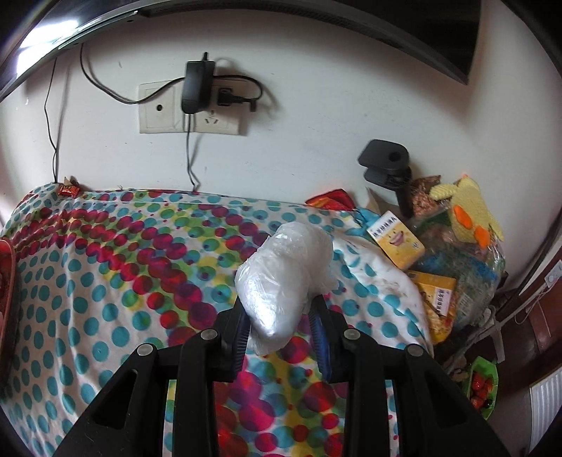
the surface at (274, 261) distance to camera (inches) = 3.8
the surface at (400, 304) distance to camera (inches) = 9.7
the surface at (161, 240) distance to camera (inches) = 11.0
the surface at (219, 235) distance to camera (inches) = 12.1
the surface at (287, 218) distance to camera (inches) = 14.3
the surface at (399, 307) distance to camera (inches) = 9.6
